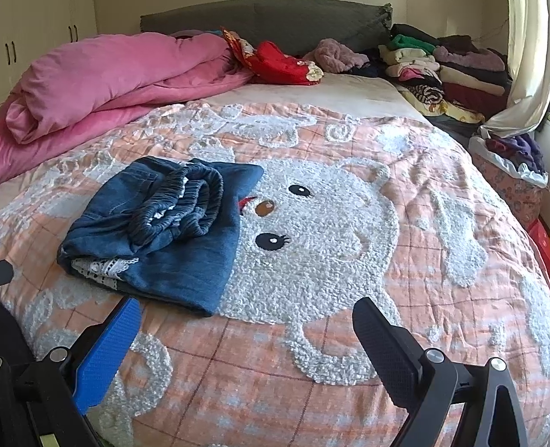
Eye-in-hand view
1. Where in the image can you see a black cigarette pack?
Not found.
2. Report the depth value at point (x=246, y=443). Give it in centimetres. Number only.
14.1
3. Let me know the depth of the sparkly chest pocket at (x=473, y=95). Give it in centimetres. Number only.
Not in the image.
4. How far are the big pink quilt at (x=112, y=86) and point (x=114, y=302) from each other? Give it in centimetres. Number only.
57.2
